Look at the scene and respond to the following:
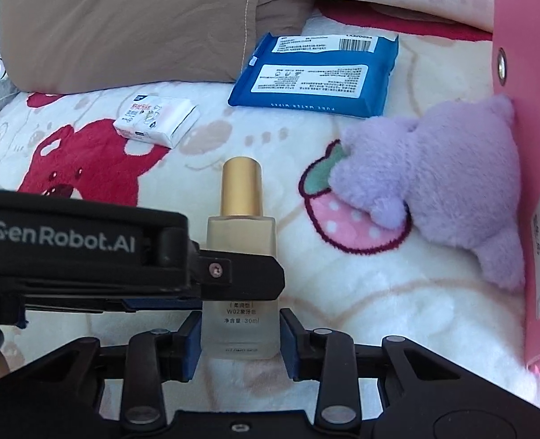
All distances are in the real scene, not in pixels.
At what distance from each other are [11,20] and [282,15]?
51.3cm

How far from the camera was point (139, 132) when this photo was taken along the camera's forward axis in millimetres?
268

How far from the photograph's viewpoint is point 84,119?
13.68 inches

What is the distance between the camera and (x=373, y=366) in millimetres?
86

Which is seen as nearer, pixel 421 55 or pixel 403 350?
pixel 403 350

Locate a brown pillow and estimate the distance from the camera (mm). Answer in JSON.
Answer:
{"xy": [109, 10], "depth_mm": 303}

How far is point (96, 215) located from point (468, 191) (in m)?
0.143

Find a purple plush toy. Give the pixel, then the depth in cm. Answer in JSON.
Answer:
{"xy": [443, 184], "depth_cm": 13.6}

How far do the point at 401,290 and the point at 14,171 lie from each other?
1.549ft

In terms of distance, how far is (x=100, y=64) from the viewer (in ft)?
1.126

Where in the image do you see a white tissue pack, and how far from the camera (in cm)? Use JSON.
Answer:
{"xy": [156, 114], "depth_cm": 26.6}

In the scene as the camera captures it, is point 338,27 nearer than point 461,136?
No

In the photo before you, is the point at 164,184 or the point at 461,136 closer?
the point at 461,136

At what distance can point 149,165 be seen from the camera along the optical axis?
0.849 ft

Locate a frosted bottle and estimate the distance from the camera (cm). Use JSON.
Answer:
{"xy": [240, 228], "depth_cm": 14.2}

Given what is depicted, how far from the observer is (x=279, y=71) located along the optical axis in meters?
0.244

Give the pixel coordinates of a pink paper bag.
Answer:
[533,112]

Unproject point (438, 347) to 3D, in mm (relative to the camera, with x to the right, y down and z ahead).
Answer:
(74, 53, 123)

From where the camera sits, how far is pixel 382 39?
212mm

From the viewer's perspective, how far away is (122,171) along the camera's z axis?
264mm

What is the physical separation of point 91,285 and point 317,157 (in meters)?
0.167

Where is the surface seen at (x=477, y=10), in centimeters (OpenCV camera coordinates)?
(18.6, -18.6, 20.6)

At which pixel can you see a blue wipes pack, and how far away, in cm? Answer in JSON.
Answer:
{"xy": [314, 73], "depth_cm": 22.7}
